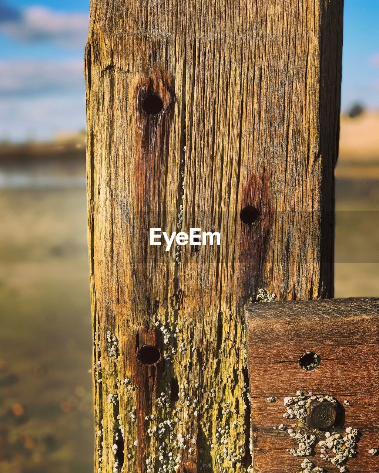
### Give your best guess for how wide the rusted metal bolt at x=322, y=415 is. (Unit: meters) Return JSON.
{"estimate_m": 0.030}

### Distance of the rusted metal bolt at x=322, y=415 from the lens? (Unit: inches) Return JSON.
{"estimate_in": 21.1}

